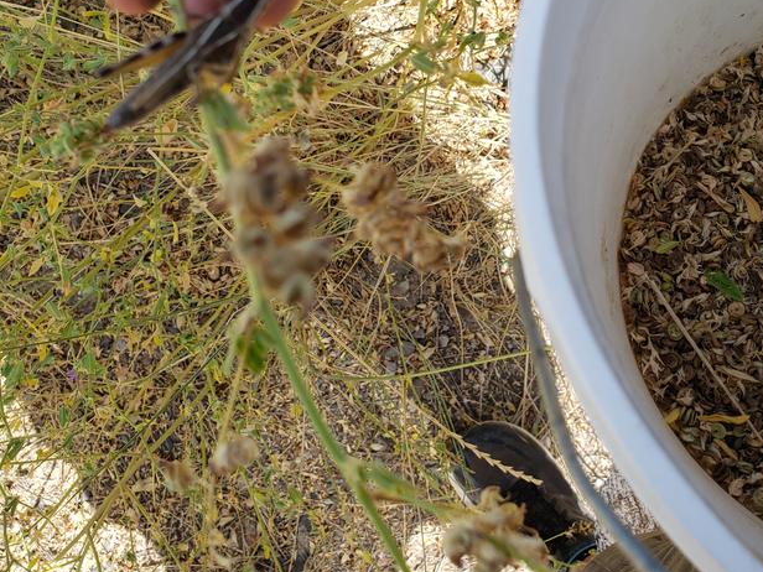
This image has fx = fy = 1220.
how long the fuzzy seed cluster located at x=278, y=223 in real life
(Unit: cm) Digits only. 2.8
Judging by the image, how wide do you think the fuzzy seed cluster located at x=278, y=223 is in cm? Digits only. 1.3
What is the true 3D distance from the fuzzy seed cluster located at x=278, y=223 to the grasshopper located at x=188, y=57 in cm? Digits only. 3.9
